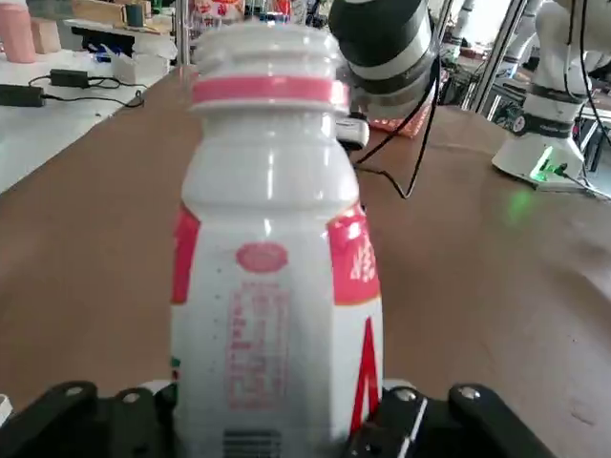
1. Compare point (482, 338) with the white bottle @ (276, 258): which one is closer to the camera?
That's the white bottle @ (276, 258).
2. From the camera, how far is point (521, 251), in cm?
Its depth is about 60.5 centimetres.
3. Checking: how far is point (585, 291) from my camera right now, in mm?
534 millimetres.
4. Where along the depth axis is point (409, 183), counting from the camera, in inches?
30.2 inches or so.
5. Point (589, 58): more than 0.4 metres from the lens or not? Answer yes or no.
yes
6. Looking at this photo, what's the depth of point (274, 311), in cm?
It's roughly 8.4 centimetres from the lens.
